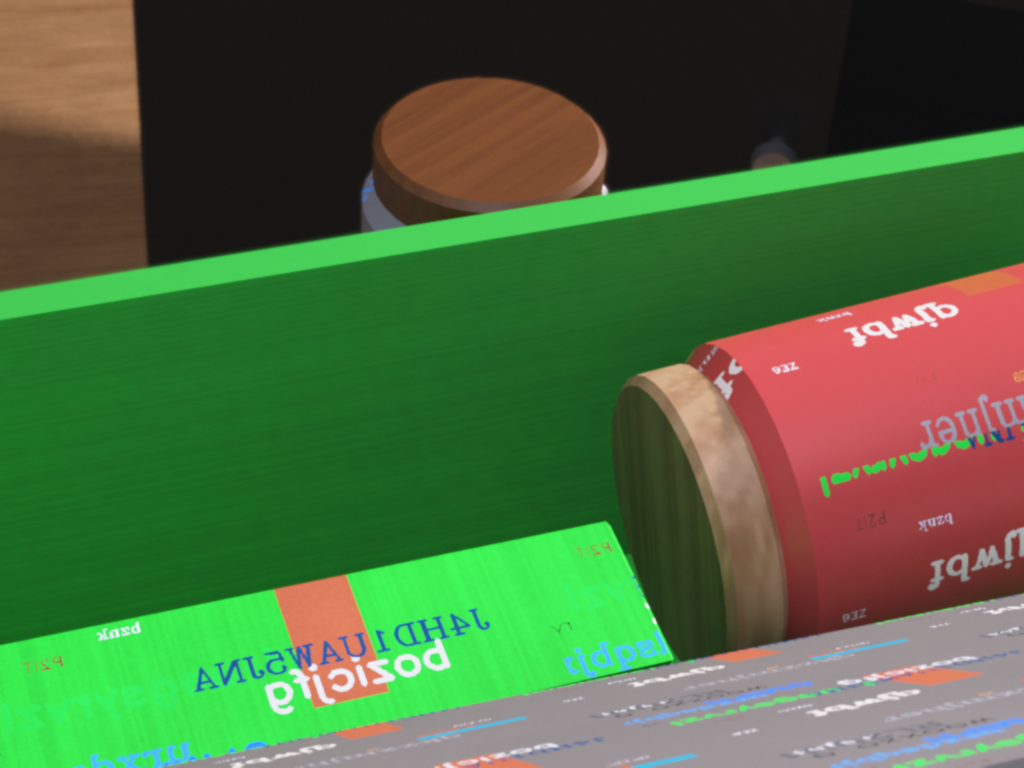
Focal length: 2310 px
Let me know the depth of the spot at pixel [907, 201]. I need it in mm. Reply in plain English. -> The distance between the lens and the spot at pixel [907, 201] is 580mm.
What's the z-distance of the jar at [830, 469] from the camera, in mm? Reply in plain English. -> In camera coordinates, the jar at [830, 469] has a depth of 507mm.
Would the spot at pixel [631, 180] be farther from the viewpoint than the spot at pixel [776, 377]? Return a boolean. -> true
Distance between the jar at [830, 469] and the spot at pixel [857, 142] please
I need it in mm. Reply in plain English. -> Going straight from the jar at [830, 469] to the spot at pixel [857, 142] covers 1094mm.
I'd like to know the distance between the spot at pixel [907, 201] and the spot at pixel [263, 475]. I need it in mm. Reply in plain English. -> The segment joining the spot at pixel [907, 201] and the spot at pixel [263, 475] has a length of 175mm.
The spot at pixel [99, 34] vs the spot at pixel [857, 142]: how much deeper into the scene is the first, in mm? Reply in plain English. -> Compared with the spot at pixel [857, 142], the spot at pixel [99, 34] is farther from the lens by 883mm.
camera to the spot at pixel [263, 475] distance pls
I need it in mm. Reply in plain English. -> The distance between the lens and the spot at pixel [263, 475] is 566mm.
Give me the depth of the spot at pixel [582, 434]. I need it in mm. Reply in plain English. -> The spot at pixel [582, 434] lies at roughly 595mm from the camera.
